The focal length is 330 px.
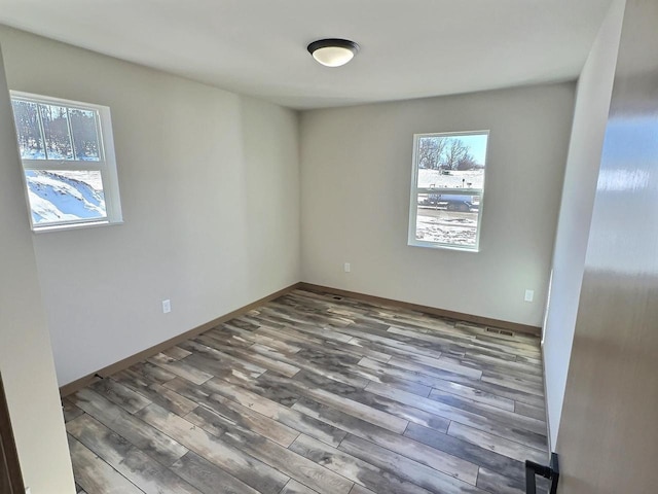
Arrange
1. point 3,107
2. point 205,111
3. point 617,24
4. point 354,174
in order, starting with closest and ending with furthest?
point 3,107 < point 617,24 < point 205,111 < point 354,174

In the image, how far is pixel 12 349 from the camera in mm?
1265

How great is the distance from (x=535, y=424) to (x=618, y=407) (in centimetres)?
199

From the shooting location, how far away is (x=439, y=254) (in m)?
3.71

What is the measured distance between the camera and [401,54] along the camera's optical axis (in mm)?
2275

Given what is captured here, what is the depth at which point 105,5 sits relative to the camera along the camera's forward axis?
1686 mm

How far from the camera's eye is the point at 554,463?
994mm

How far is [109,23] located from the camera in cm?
188

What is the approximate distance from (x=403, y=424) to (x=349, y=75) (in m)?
2.68

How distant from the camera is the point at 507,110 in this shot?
10.4 feet

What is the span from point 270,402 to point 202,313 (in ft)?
4.80

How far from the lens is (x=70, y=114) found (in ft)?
7.50

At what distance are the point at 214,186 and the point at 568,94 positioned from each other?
3412 millimetres

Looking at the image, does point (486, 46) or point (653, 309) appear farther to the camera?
point (486, 46)

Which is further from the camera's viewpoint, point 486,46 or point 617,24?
point 486,46

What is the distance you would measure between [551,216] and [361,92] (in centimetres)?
220

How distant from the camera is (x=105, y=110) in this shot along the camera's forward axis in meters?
2.43

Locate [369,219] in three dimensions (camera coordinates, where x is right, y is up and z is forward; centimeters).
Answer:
(51, 34, 408)

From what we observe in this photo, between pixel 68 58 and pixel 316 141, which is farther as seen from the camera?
pixel 316 141

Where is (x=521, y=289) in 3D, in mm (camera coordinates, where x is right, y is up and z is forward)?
(1981, -438, 3361)

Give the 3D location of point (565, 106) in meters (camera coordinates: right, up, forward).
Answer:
(2.13, 1.26, 2.94)

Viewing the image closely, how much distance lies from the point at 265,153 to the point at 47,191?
2.17 meters

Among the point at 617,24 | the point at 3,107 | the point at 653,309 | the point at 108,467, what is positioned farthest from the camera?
the point at 108,467
